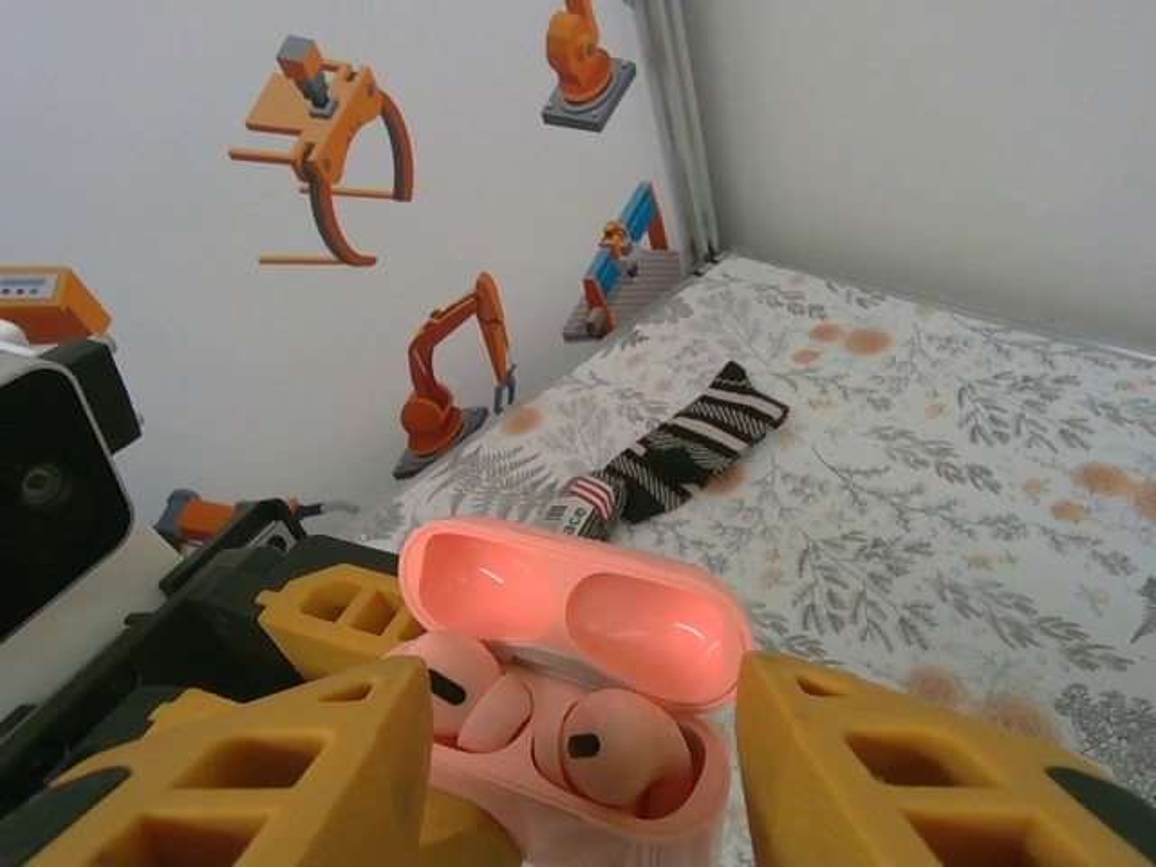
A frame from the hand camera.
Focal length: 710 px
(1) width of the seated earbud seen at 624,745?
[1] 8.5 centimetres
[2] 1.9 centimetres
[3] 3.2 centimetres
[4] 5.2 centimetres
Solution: 2
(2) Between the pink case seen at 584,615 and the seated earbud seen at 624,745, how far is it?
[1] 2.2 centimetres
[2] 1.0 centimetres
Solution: 1
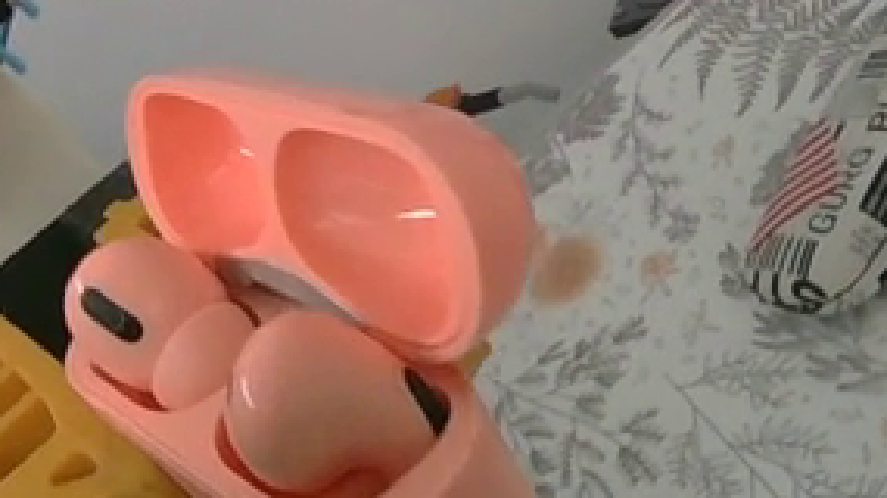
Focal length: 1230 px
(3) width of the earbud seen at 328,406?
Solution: 1.7 centimetres
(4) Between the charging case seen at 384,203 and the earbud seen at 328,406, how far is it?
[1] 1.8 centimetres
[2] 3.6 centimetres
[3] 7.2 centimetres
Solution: 1
